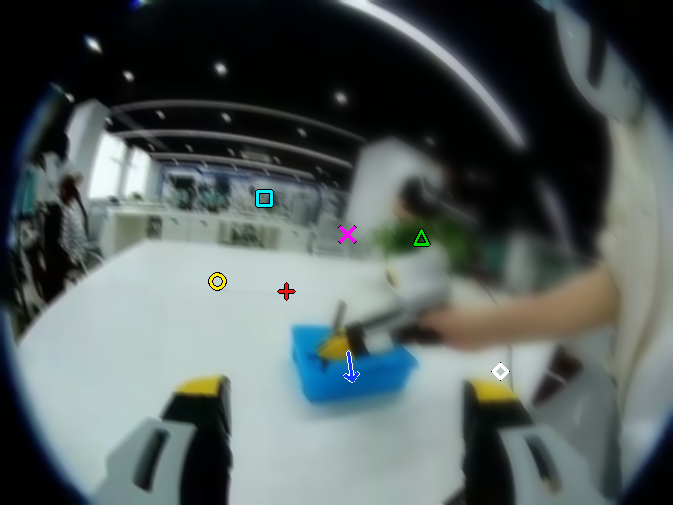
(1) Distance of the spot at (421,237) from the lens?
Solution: ~0.722m.
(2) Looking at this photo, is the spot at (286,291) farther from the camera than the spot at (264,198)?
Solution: No.
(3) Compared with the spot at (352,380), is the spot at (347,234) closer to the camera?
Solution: No.
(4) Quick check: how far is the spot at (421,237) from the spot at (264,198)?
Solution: ~4.931m.
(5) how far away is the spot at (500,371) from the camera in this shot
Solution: ~0.386m.
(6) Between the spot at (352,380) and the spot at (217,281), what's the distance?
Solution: ~0.488m.
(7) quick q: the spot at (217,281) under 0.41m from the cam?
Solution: No.
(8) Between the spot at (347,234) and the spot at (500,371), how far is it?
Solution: ~2.939m.
